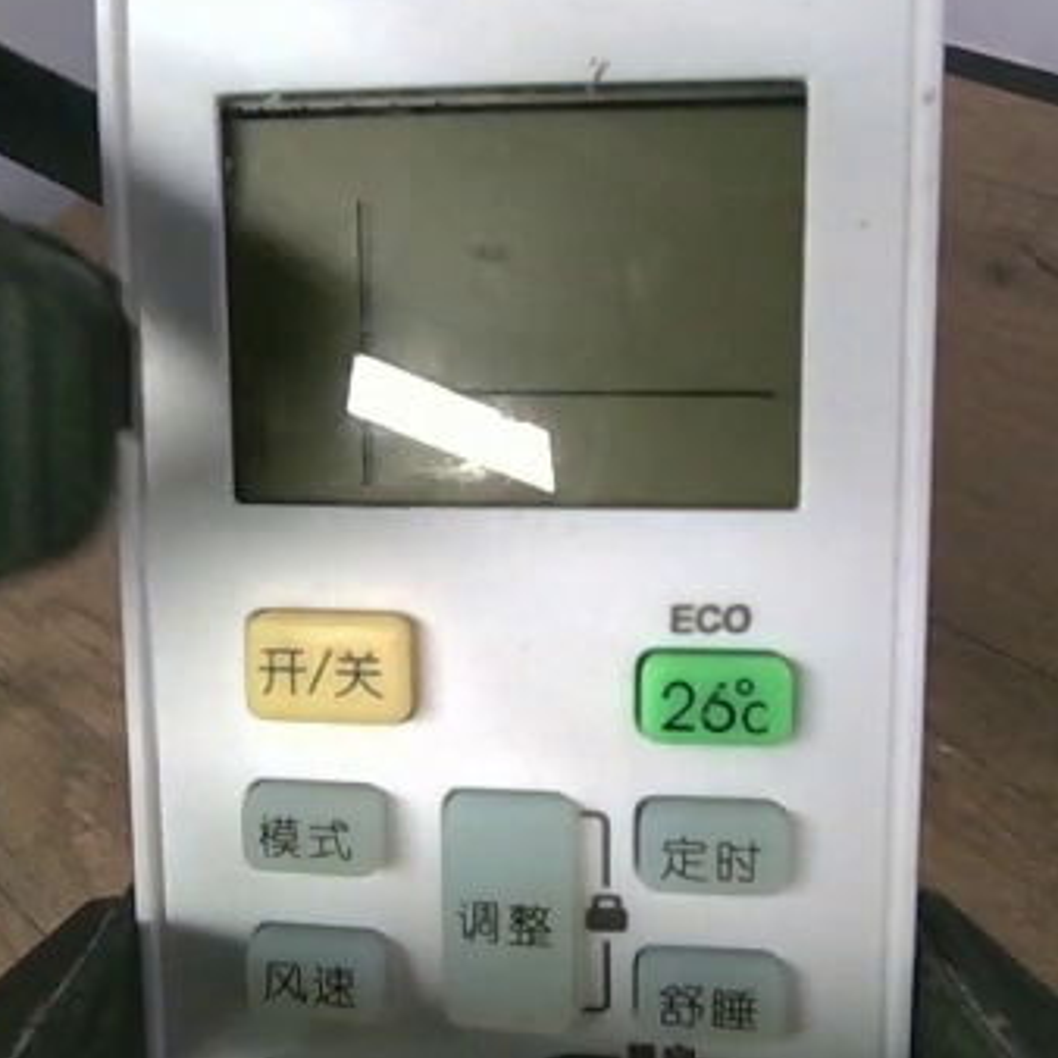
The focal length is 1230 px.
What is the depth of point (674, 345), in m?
0.077
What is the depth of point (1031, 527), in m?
0.359
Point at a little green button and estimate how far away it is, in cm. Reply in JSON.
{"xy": [702, 696], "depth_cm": 7.8}
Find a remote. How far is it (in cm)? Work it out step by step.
Pixel: (521, 154)
Edge pixels: (126, 557), (924, 557)
Apparent size = 924 − 126 = 798 px
Physical size ≈ 5.3 cm
Depth = focal length × physical size / apparent size = 1230 × 5.3 / 798 = 8.2 cm
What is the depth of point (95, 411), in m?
0.061
